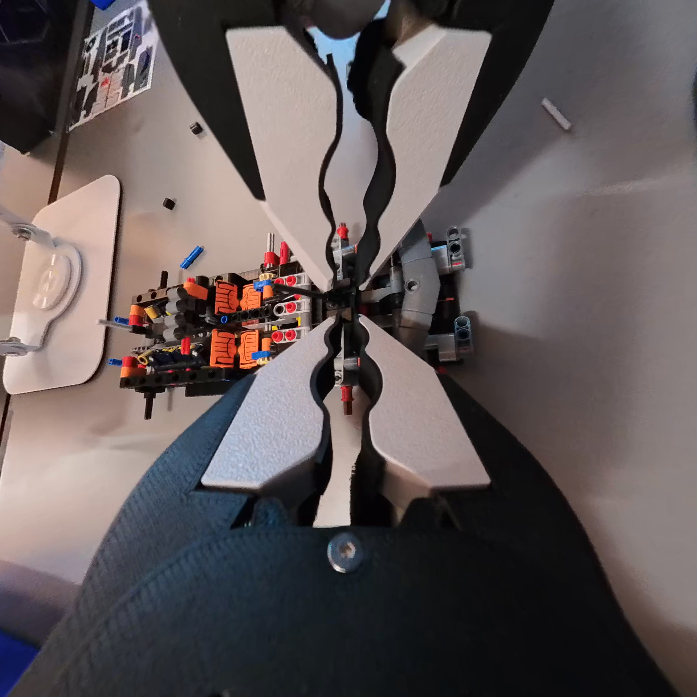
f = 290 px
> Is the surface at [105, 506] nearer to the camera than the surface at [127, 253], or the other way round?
I'd say the surface at [105, 506].
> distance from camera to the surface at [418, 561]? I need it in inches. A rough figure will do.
About 2 inches.
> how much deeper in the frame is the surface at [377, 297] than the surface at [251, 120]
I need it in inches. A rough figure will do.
Just about 3 inches.
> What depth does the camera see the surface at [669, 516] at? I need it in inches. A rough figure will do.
Somewhere near 5 inches.
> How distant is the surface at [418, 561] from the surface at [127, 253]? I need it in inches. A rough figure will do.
Close to 14 inches.
